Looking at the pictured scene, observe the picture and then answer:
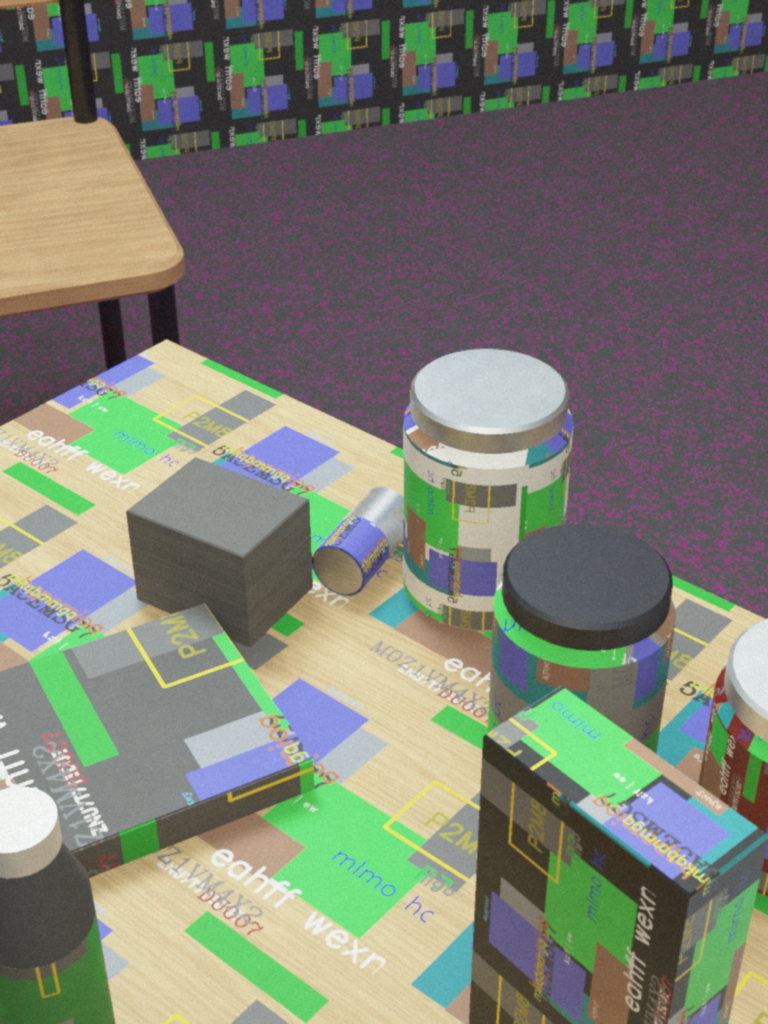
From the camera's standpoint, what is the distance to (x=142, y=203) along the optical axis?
5.267ft

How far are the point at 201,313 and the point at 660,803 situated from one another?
1953mm

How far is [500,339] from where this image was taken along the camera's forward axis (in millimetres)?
2291

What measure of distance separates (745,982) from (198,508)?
1.162ft

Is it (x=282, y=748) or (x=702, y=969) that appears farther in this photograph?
(x=282, y=748)

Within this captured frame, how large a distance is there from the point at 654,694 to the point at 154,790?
22.7cm

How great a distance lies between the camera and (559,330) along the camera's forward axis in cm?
231.2

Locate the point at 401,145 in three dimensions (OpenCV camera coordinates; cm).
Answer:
(3.3, -69.5, 288.5)

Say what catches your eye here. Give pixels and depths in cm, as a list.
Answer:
- box [222, 548]: 76.4 cm
- battery [360, 542]: 81.6 cm

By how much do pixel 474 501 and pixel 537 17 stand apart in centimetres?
241.0

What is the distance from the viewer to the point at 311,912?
65.6cm

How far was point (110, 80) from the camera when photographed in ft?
8.964

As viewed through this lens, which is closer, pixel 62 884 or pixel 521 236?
pixel 62 884

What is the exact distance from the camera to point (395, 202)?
2681 mm

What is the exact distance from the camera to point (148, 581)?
81.1 centimetres

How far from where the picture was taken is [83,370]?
222.2 centimetres

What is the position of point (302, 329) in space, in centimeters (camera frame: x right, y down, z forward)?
(-12.4, -27.8, 231.7)
